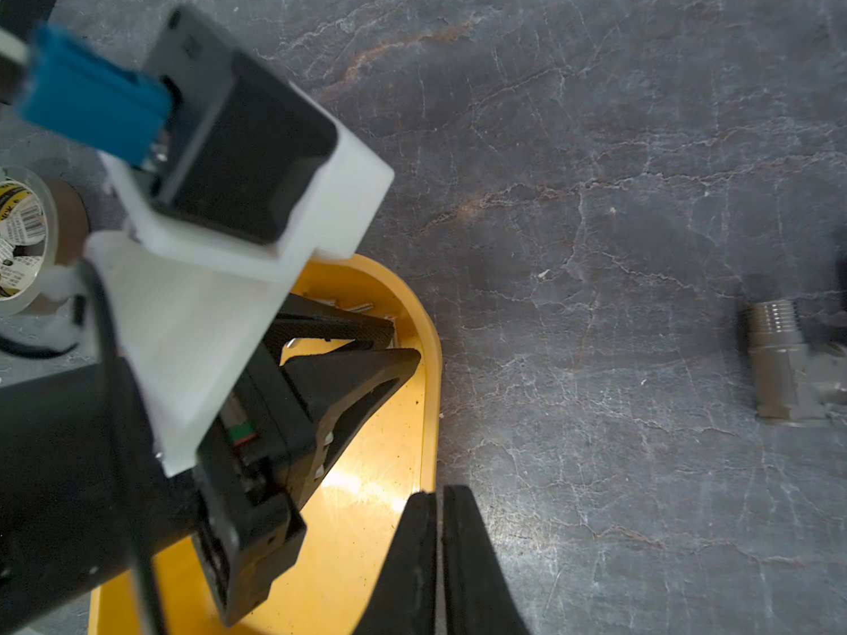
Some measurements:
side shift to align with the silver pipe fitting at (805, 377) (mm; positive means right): 159
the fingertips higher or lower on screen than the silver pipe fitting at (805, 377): lower
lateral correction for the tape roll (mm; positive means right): -305
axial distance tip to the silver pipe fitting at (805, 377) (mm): 75
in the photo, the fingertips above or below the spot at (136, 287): below
